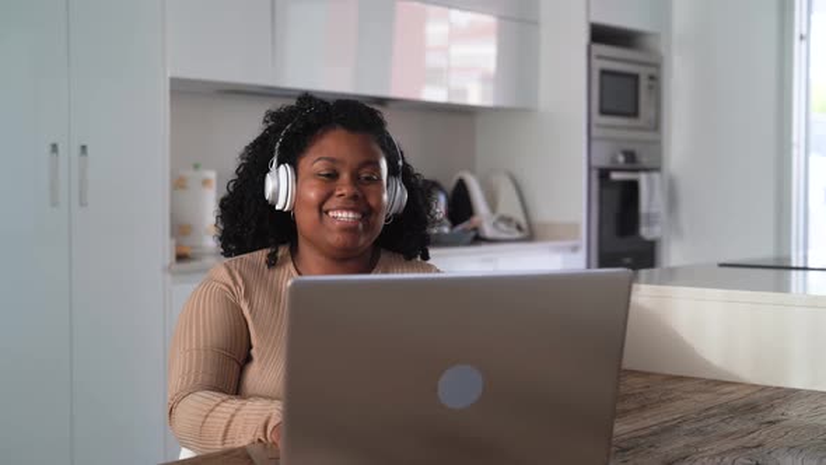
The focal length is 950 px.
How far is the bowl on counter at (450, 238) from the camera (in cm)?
409.0
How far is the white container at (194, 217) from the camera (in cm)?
353.5
